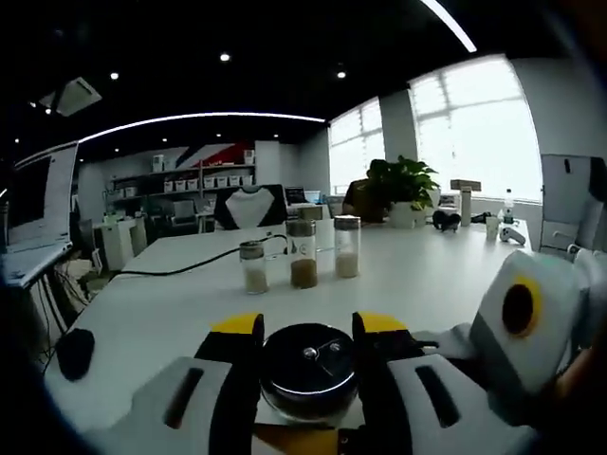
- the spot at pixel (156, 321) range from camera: 213 mm
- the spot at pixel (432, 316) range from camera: 225 mm
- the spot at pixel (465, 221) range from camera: 876 mm
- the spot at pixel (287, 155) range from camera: 5390 mm
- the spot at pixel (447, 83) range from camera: 1637 mm
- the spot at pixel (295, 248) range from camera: 351 mm
